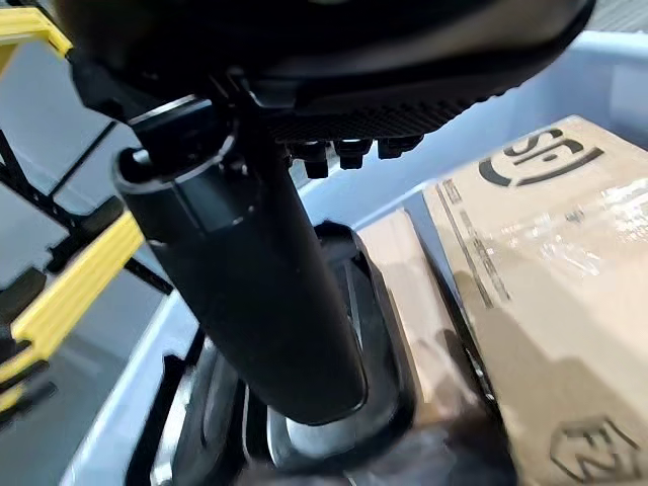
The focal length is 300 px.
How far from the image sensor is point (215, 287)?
63 mm

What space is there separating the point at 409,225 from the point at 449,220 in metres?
0.08

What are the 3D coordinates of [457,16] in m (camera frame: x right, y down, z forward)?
(0.020, -0.035, 0.045)

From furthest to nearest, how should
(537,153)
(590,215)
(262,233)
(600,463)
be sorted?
(537,153)
(590,215)
(600,463)
(262,233)

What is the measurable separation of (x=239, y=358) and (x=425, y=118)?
69 mm

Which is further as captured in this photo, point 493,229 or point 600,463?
point 493,229

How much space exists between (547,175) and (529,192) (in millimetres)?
20

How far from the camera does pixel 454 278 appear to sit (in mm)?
225

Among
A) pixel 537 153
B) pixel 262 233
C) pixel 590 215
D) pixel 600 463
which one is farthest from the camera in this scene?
pixel 537 153

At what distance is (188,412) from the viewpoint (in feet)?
1.01

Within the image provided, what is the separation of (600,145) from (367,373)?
24.5 cm

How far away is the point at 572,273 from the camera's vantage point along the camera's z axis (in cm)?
17.1

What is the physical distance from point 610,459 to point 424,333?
0.13 metres

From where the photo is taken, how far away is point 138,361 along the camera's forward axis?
341mm

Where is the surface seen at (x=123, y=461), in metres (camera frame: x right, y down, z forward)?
(-0.190, 0.199, 0.289)

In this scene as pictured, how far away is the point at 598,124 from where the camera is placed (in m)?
0.27

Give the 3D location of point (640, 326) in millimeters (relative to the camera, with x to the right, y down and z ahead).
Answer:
(142, 33, 134)

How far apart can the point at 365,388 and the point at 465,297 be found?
0.14 metres

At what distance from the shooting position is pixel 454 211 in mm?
279

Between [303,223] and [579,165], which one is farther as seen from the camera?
[579,165]

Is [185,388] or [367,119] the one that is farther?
[185,388]

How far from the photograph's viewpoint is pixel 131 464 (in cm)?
29.0

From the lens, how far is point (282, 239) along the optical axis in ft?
0.21
